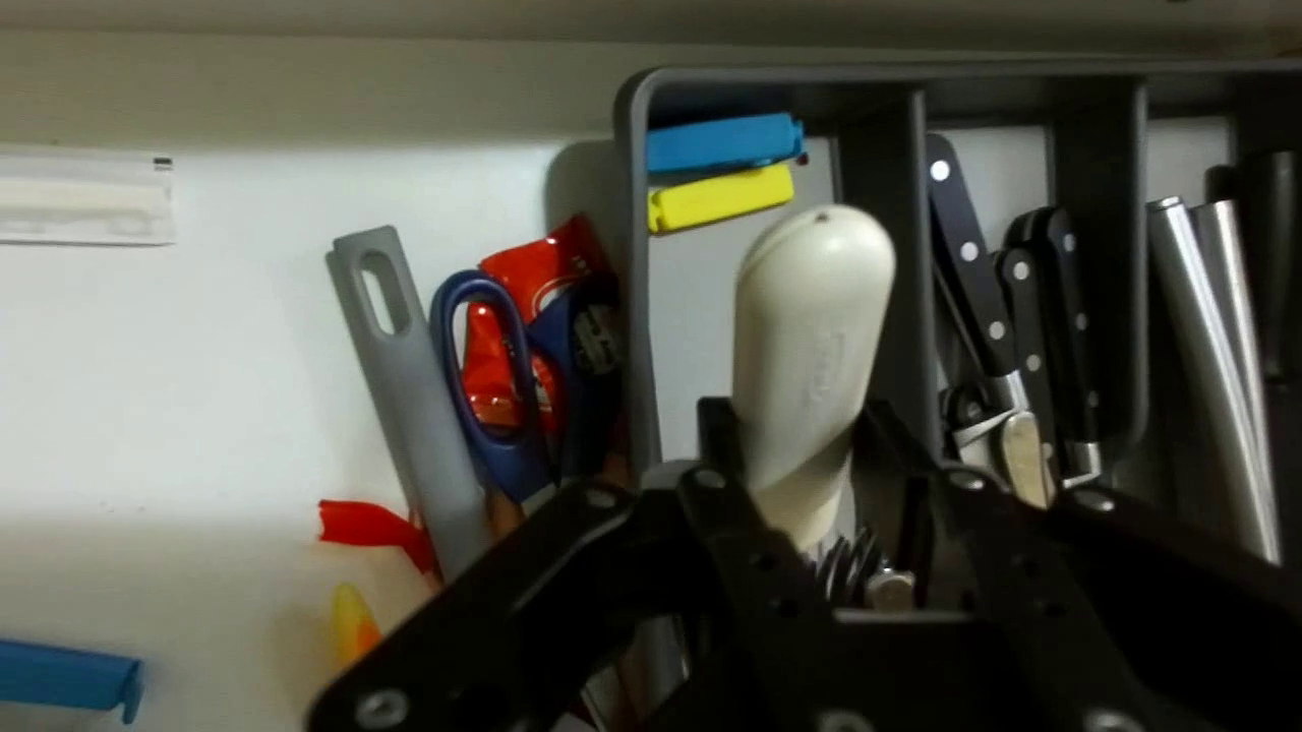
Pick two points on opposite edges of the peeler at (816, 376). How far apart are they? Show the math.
Physical size ≈ 2.9 cm
Edges: (734, 357), (867, 388)
Size in pixels = sqrt((867 - 734)^2 + (388 - 357)^2) = 137 px
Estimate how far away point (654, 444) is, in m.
0.233
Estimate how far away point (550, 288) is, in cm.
26.2
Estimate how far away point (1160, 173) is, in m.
0.341
